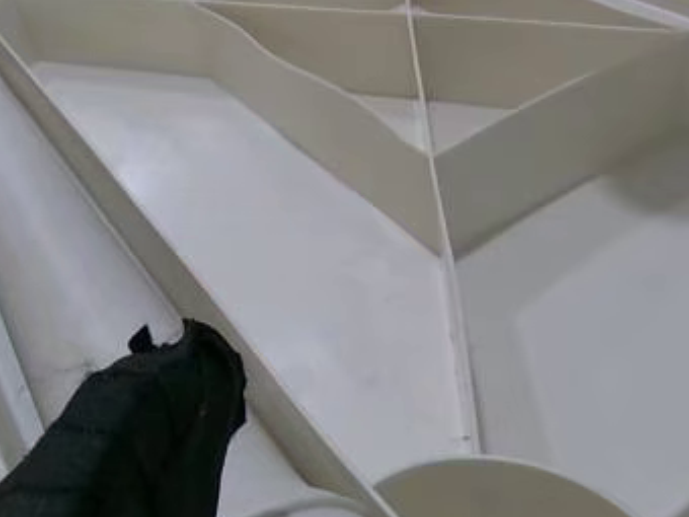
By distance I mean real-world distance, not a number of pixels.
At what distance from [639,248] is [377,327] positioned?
0.249 ft

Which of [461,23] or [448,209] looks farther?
[461,23]

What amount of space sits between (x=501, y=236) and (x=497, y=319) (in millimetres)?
35

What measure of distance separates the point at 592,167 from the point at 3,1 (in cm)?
27.8

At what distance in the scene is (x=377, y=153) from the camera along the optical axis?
245 millimetres

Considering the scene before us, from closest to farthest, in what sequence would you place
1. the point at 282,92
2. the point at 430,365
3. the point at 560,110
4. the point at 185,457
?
the point at 185,457 < the point at 430,365 < the point at 560,110 < the point at 282,92

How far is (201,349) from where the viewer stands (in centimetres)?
9.7

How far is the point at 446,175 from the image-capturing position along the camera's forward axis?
0.736ft

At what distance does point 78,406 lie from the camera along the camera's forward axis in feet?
0.261

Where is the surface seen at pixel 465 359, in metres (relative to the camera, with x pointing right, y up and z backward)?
(0.029, -0.024, -0.196)

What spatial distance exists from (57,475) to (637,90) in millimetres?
227

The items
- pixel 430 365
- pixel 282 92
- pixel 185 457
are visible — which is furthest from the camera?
pixel 282 92

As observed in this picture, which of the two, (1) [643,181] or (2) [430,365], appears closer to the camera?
(2) [430,365]

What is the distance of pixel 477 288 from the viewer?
0.710 feet

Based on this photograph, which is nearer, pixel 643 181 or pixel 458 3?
pixel 643 181

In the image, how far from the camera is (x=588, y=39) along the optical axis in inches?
10.53

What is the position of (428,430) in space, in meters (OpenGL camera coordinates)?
(0.019, -0.039, -0.183)

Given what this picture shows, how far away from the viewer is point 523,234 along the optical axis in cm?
23.2

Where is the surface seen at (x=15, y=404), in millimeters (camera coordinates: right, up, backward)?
(-71, -32, -187)

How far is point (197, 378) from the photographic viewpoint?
0.094 metres

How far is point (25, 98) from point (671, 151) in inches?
9.09

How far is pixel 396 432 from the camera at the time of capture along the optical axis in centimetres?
18.4
